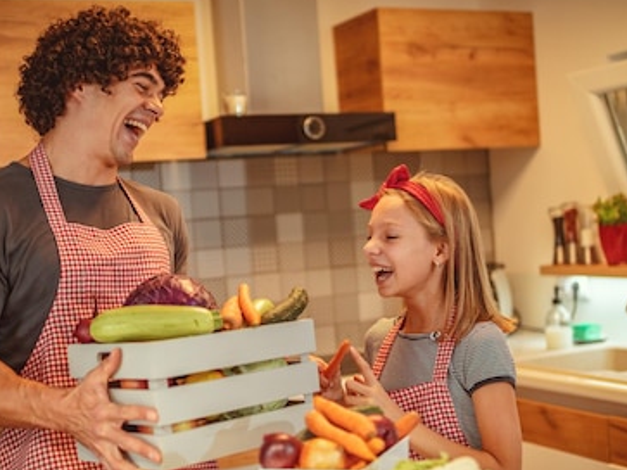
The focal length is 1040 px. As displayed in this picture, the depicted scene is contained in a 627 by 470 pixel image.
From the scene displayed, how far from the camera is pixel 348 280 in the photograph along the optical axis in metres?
3.96

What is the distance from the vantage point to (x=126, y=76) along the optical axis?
1.83m

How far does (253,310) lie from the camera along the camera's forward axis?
1462mm

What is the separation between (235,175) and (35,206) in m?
1.99

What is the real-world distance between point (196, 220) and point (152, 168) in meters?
0.24

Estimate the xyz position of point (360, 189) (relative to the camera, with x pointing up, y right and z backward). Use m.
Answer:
(0.17, 0.18, -4.00)

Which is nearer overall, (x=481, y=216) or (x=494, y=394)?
(x=494, y=394)

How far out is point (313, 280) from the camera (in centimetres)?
390

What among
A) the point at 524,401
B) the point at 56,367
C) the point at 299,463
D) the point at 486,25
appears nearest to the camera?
the point at 299,463

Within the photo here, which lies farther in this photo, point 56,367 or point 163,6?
point 163,6

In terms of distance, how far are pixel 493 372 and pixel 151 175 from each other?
2.06 meters

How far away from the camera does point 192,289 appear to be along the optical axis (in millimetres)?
1454

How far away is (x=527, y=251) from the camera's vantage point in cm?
404

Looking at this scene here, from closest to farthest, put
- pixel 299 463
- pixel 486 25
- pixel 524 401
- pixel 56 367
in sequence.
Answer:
pixel 299 463 < pixel 56 367 < pixel 524 401 < pixel 486 25

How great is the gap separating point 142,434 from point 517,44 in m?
2.81

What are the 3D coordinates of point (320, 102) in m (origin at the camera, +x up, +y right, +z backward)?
(0.45, 0.02, -3.57)

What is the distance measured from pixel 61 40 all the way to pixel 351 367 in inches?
78.7

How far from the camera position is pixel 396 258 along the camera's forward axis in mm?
1958

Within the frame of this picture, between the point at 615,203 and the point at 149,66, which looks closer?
the point at 149,66

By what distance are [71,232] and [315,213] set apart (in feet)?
7.11

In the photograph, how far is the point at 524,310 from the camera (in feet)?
13.3

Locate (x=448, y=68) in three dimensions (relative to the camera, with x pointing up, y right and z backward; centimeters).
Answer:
(58, 47, -368)

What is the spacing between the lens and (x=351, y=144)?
3.50 meters
